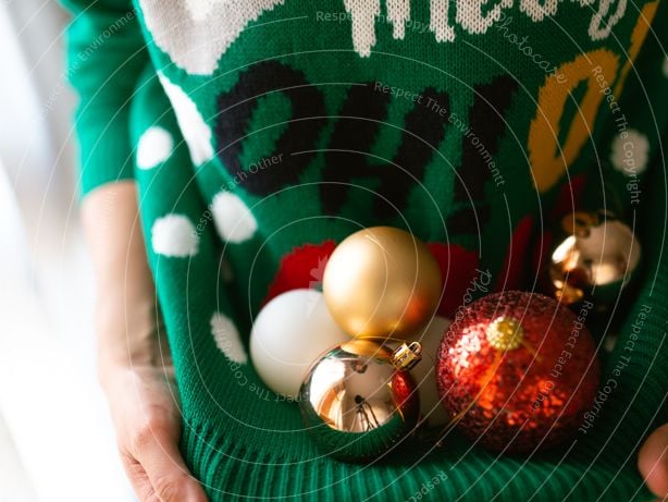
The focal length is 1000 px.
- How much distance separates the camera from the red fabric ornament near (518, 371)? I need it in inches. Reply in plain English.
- From where the picture was taken, the red fabric ornament near (518, 371) is about 18.3 in away.
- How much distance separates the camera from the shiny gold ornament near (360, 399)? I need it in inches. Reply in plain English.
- From where the picture was taken, the shiny gold ornament near (360, 399) is about 18.9 in away.
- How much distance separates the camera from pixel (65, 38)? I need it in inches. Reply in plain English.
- From where the picture was taken, pixel (65, 38) is about 23.6 in away.
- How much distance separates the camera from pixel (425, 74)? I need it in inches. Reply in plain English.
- From where the picture was taken, pixel (425, 74) is about 21.0 in away.
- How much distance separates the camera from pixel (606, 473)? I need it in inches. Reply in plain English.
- From where the picture was taken, pixel (606, 473) is about 18.9 in away.
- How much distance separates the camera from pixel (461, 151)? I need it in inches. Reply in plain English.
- From where the picture was taken, pixel (461, 151) is about 21.8 in away.
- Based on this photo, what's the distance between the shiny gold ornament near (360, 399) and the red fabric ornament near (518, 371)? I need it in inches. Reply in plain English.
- The 3D distance between the shiny gold ornament near (360, 399) and the red fabric ornament near (518, 371) comes to 3.0 in.
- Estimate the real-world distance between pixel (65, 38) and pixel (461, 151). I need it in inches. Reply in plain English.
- The vector from pixel (65, 38) to pixel (461, 151) has a length of 9.8 in.
